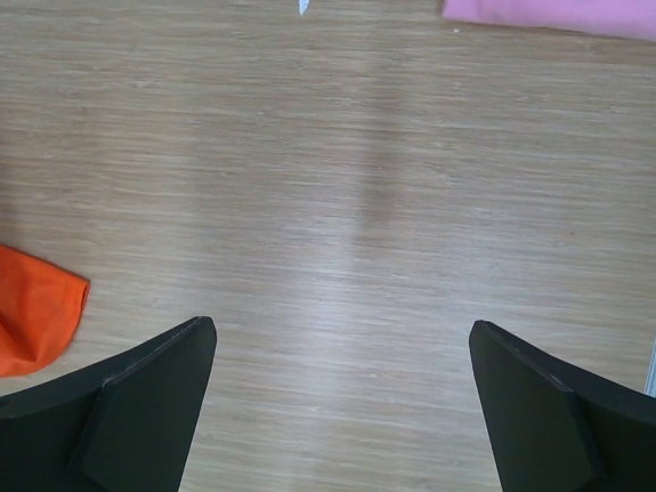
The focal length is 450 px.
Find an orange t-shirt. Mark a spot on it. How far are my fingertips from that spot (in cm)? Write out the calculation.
Where the fingertips would meet: pixel (339, 327), depth ≈ 14.9 cm
Orange t-shirt: pixel (19, 320), depth ≈ 40.1 cm
Ahead = object depth − fingertip depth = 40.1 − 14.9 = 25.2 cm
Right of the fingertips ≈ -29.4 cm
Down from the fingertips ≈ 2.4 cm
Total distance = √(ahead² + right² + down²) = √(25.2² + (-29.4)² + 2.4²) = 38.8 cm
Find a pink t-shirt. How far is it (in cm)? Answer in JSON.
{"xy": [574, 17], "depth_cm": 28.9}
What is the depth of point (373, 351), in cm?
38.1
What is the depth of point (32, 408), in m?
0.070
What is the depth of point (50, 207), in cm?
38.8
